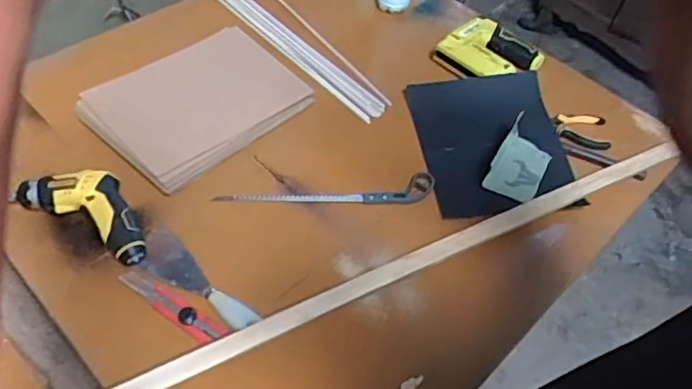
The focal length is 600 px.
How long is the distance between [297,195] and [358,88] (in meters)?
0.251

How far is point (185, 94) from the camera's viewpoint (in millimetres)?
891

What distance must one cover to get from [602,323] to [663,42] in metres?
1.548

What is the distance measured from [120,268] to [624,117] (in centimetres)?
85.7

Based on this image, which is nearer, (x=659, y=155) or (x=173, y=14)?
(x=659, y=155)

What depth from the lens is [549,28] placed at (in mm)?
2545

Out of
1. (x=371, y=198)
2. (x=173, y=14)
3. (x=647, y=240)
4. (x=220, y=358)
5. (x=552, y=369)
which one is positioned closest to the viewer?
(x=220, y=358)

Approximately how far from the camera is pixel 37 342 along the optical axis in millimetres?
671

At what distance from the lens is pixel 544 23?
253.7 cm

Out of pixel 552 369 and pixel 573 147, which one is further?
pixel 552 369

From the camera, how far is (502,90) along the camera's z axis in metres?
1.037

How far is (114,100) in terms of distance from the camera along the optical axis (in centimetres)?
84.1

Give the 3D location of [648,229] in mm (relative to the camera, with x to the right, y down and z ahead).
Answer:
(984, 113, 1973)

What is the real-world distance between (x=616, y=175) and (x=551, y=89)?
202 mm

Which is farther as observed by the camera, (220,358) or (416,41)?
(416,41)

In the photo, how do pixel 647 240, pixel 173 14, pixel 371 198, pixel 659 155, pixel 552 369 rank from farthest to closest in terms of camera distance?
1. pixel 647 240
2. pixel 552 369
3. pixel 173 14
4. pixel 659 155
5. pixel 371 198

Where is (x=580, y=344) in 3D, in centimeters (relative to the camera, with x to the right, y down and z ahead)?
(66.4, 42.4, 171.2)

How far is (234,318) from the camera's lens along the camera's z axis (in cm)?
73.1

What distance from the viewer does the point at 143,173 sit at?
84.9 cm

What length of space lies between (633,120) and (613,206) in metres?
0.217

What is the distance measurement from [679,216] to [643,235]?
0.162 metres

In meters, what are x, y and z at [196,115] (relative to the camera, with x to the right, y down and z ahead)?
(-0.223, -0.118, 0.887)

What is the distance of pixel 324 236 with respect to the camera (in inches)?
32.87
